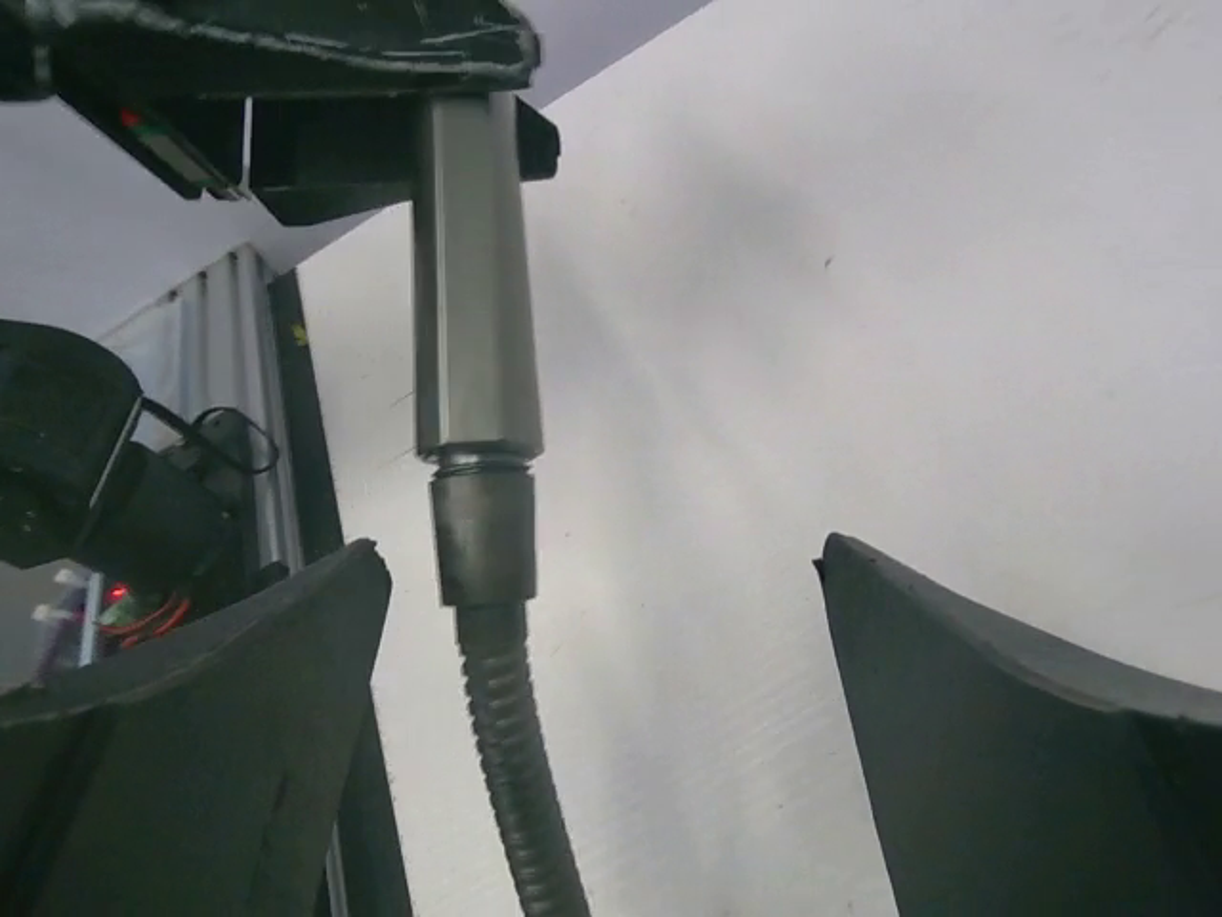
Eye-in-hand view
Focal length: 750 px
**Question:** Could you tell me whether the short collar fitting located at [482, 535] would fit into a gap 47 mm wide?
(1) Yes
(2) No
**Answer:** 1

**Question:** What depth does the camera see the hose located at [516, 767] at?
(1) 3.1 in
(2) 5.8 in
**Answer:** 2

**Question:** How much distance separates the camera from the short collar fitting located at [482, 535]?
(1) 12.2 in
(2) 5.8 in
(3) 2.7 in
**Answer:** 2

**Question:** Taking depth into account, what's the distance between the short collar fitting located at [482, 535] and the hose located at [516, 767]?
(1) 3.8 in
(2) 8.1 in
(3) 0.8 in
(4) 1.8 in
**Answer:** 4

